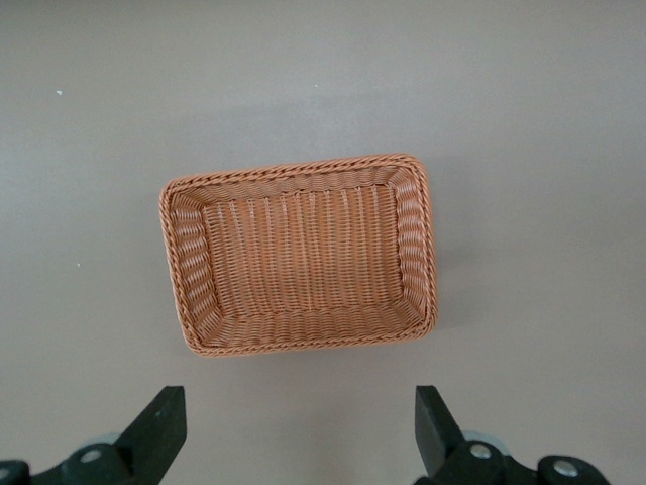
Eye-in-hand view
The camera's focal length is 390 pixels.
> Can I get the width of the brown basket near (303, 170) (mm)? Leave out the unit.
242
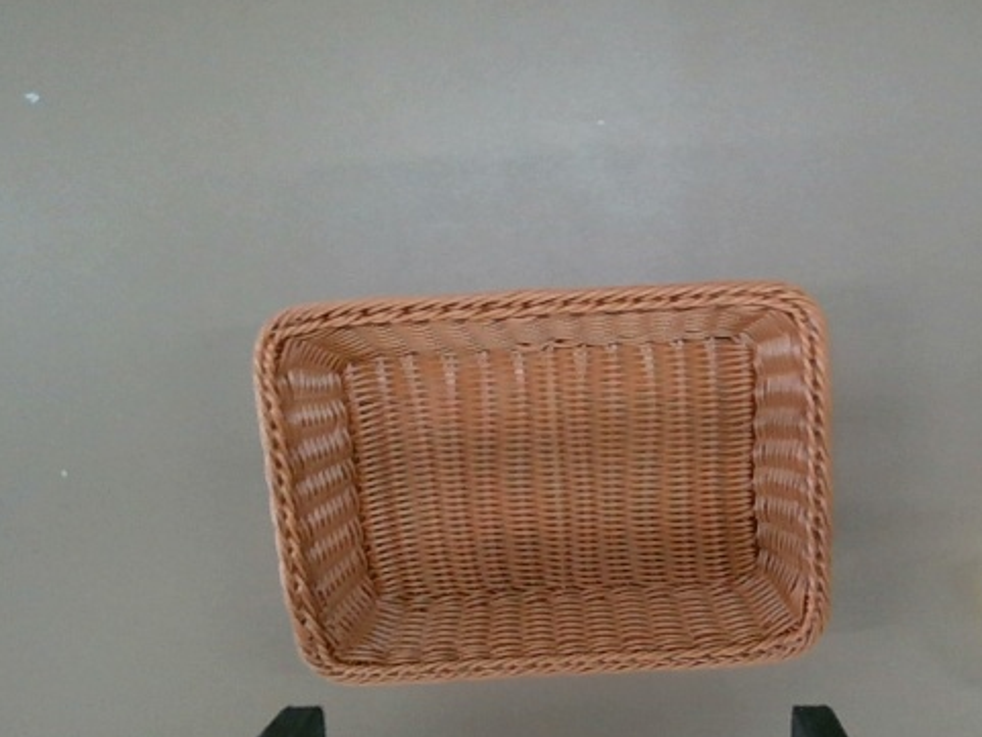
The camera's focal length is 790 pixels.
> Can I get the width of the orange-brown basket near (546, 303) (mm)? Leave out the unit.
244
